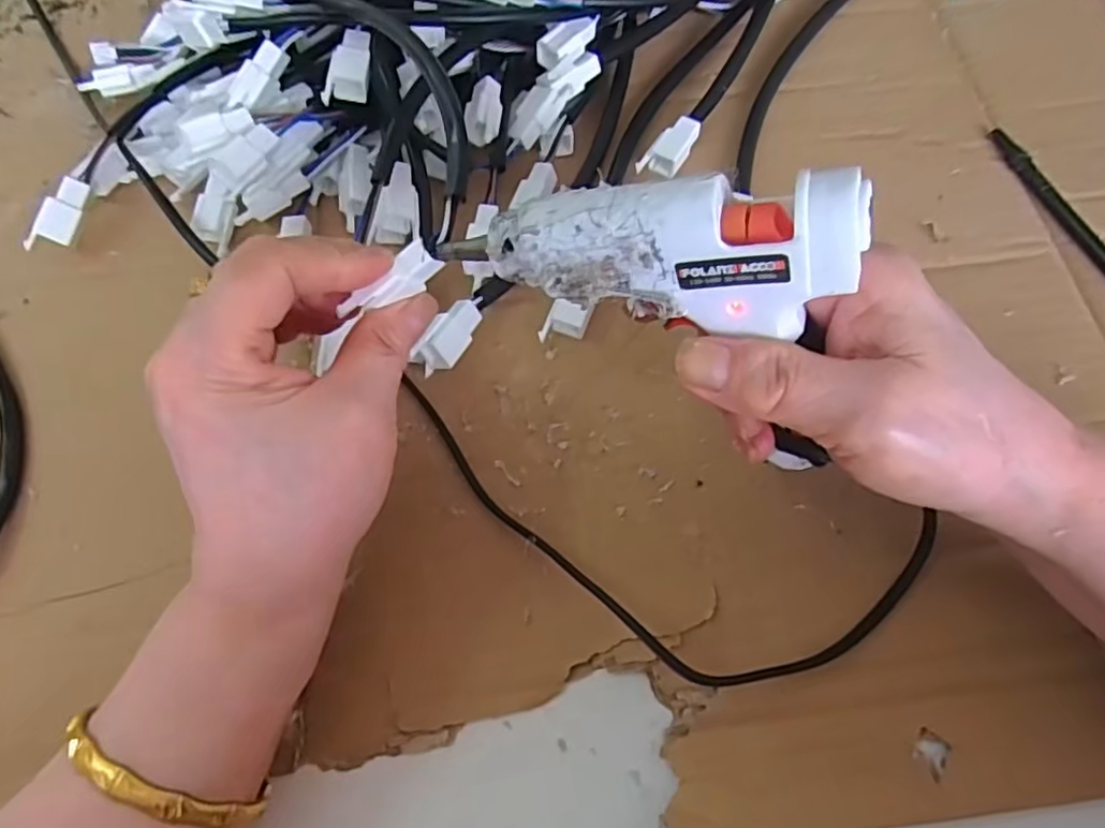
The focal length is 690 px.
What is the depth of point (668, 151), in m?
0.34
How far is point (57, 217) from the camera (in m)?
0.32
